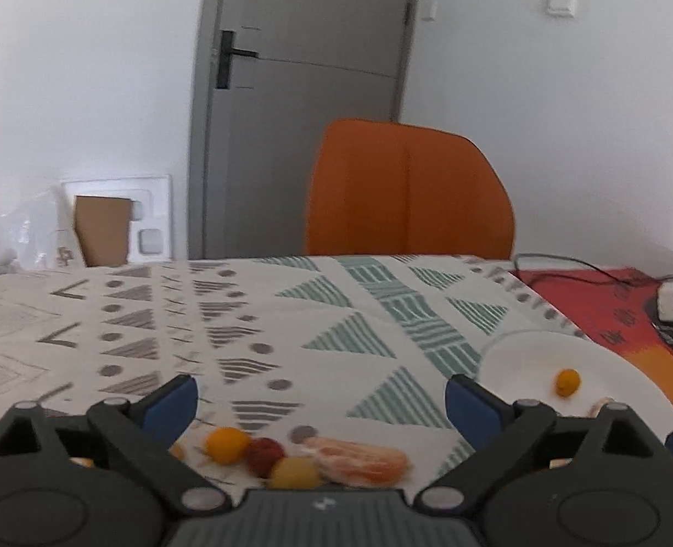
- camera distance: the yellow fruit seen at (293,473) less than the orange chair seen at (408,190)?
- Yes
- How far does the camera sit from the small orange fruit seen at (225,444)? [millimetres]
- 221 millimetres
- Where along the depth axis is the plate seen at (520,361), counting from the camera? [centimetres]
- 32 centimetres
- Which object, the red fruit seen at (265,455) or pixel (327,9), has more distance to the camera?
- Pixel (327,9)
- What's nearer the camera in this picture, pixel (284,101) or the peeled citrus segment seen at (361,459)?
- The peeled citrus segment seen at (361,459)
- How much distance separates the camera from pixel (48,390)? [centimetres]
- 24 centimetres
